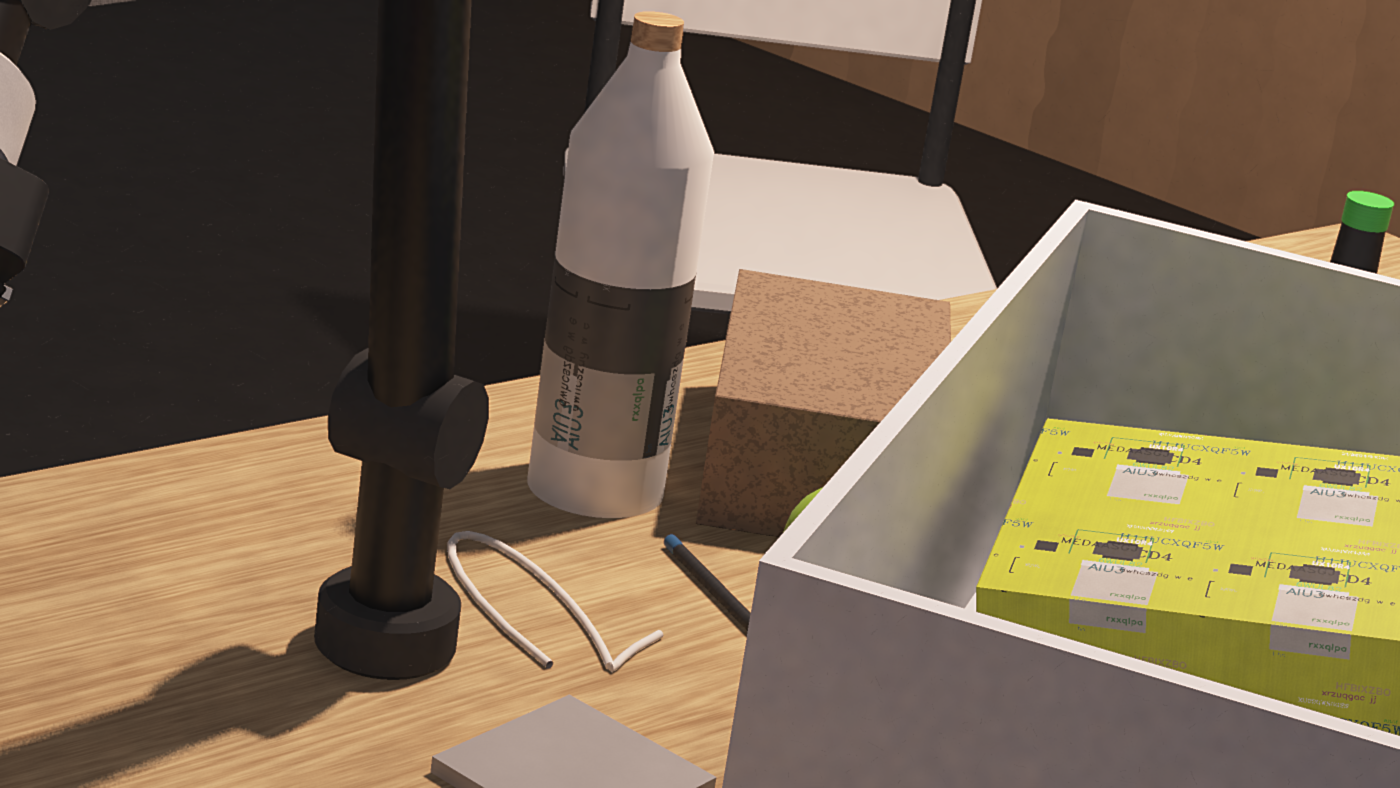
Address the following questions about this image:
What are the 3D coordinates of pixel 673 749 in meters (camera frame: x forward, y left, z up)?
(1.432, 0.014, -0.190)

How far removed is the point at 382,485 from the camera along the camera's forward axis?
1.427 metres

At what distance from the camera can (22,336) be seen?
11.171ft

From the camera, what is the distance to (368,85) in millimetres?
4568

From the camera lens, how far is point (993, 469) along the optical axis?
1592 mm

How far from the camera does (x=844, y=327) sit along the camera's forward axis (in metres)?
1.789

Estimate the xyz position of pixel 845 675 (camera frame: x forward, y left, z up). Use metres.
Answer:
(1.161, -0.063, -0.122)

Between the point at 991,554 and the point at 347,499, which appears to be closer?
the point at 991,554

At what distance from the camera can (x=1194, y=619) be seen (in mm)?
1375

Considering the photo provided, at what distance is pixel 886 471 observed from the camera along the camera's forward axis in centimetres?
130.4

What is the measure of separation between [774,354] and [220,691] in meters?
0.467

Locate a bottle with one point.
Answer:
(622, 285)

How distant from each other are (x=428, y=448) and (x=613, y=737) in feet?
0.595

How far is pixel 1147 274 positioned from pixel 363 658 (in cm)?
55.7

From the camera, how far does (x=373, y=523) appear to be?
4.719 ft

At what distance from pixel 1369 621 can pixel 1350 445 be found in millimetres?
320

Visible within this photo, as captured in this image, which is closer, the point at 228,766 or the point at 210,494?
the point at 228,766

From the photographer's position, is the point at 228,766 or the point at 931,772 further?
the point at 228,766
